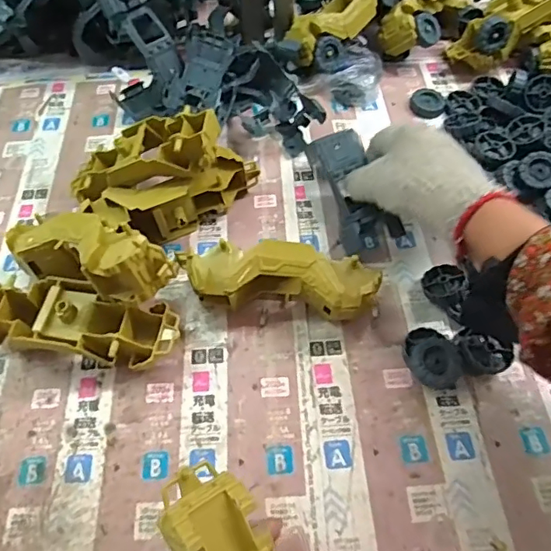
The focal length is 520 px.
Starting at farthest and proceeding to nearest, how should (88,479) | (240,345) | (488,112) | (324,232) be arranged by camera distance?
(488,112) → (324,232) → (240,345) → (88,479)

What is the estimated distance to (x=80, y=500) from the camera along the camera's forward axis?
1.338ft

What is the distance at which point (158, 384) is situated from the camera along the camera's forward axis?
0.448 metres

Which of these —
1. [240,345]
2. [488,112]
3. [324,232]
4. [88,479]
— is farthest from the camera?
[488,112]

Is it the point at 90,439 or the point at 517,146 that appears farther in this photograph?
the point at 517,146

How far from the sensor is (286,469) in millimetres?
415

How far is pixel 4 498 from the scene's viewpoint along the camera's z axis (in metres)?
0.411

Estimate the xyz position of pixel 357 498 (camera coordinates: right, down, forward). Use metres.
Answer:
(0.060, 0.162, 0.408)

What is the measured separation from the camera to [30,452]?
424 mm

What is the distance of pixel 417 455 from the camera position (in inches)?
16.72

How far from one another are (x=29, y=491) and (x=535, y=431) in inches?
15.56

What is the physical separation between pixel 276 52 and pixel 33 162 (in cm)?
30.4

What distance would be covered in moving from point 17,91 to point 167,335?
416 millimetres

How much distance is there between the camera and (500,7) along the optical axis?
0.600 m

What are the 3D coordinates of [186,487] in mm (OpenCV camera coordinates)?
(-56, 131, 341)

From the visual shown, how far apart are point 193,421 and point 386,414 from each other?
15.5 cm

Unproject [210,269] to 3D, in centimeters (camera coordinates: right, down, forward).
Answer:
(-5.6, -0.6, 44.4)

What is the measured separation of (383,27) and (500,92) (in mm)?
157

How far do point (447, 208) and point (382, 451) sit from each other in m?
0.194

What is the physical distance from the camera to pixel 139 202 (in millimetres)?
470

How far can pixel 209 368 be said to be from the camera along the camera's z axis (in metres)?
0.453

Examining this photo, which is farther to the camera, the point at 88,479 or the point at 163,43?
the point at 163,43

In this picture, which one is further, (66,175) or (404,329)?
(66,175)
